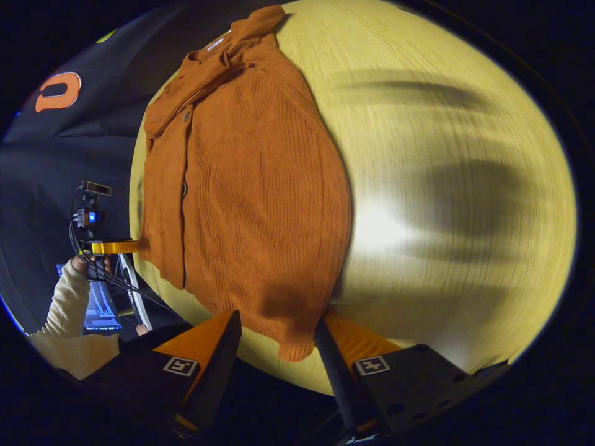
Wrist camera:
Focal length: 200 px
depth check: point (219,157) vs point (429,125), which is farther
Point (219,157).

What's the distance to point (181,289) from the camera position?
Approx. 0.275 m.

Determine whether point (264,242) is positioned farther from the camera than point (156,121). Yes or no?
No.

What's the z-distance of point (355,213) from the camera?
Approx. 0.136 m.

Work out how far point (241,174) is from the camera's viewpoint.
Approx. 0.181 m.

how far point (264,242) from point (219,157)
Approx. 0.121 m.

